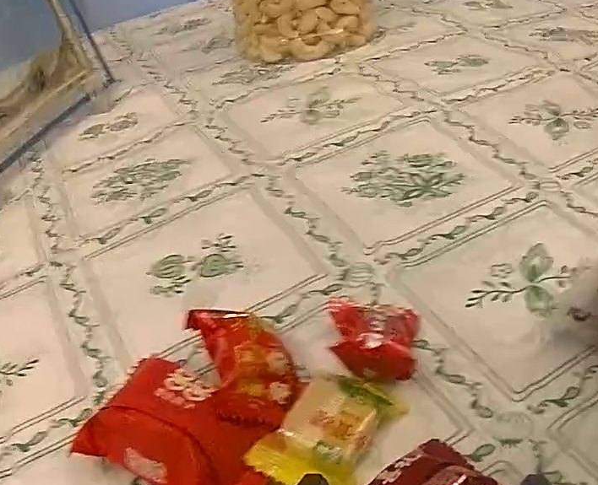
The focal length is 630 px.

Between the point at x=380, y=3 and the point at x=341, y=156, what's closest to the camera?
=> The point at x=341, y=156.
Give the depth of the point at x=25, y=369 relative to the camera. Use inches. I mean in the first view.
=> 8.9 in.
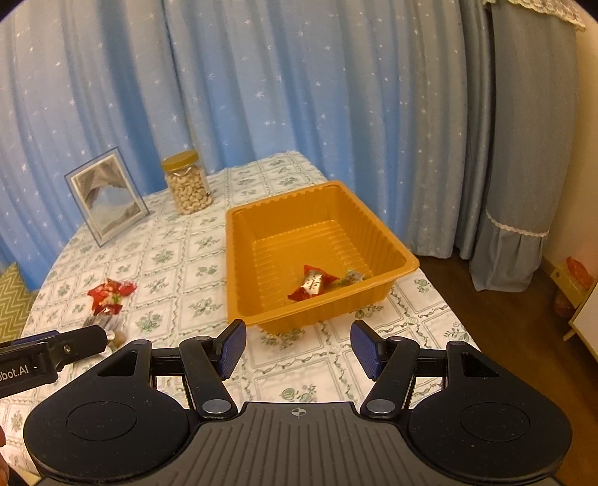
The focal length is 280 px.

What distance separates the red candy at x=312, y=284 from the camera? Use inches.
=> 13.7 in.
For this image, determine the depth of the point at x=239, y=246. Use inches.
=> 16.4 in.
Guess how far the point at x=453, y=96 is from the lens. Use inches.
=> 35.4 in.
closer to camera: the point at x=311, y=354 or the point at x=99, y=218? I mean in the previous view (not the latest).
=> The point at x=311, y=354.
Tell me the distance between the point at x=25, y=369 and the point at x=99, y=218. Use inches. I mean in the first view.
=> 3.6 in.
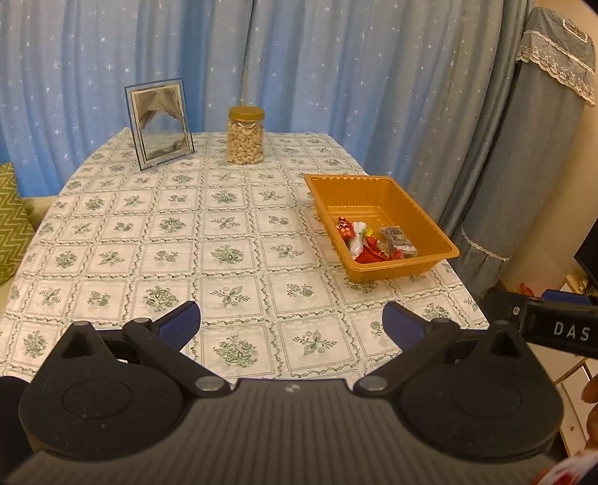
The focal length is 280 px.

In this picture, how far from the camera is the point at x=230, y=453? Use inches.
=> 1.5 in.
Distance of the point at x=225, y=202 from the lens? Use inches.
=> 22.1 in.
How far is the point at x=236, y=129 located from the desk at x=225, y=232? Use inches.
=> 12.2 in.
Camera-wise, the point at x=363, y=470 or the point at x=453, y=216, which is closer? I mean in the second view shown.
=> The point at x=363, y=470.
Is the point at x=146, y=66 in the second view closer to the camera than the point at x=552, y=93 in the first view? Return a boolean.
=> False
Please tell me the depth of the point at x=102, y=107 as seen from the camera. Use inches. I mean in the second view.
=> 26.5 in.
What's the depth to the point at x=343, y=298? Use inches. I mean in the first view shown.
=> 9.0 in.
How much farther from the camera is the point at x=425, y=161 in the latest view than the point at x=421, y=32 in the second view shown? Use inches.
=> 20.4 in.
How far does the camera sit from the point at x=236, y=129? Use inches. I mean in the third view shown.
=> 26.1 in.
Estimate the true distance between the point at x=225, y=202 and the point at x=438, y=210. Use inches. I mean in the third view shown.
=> 50.2 in.
